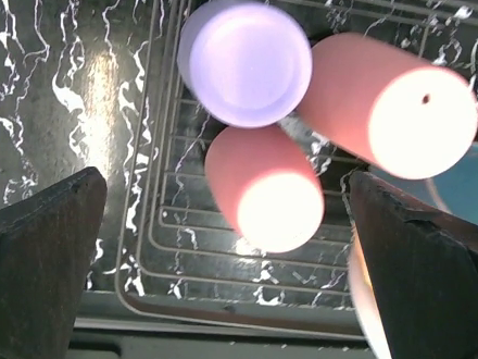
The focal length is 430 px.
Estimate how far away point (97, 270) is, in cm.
38.2
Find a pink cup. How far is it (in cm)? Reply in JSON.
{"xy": [397, 110], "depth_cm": 21.6}
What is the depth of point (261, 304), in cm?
40.2
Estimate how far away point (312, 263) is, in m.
0.393
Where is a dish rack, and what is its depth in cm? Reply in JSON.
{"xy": [470, 4], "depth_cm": 36.2}
